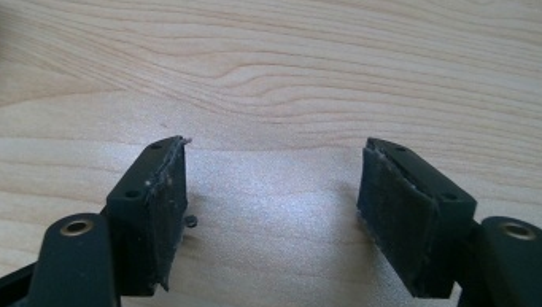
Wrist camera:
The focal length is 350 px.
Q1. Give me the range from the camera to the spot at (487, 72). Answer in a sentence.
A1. That's 141 millimeters.

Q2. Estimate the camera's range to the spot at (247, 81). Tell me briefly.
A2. 131 millimeters, roughly.

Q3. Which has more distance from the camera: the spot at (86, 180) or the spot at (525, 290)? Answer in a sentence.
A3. The more distant is the spot at (86, 180).

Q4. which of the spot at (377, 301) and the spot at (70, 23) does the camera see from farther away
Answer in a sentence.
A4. I'd go with the spot at (70, 23).

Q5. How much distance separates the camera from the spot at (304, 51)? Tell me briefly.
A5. Around 140 millimeters.

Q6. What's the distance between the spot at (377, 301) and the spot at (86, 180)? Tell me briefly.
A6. About 94 millimeters, straight-line.

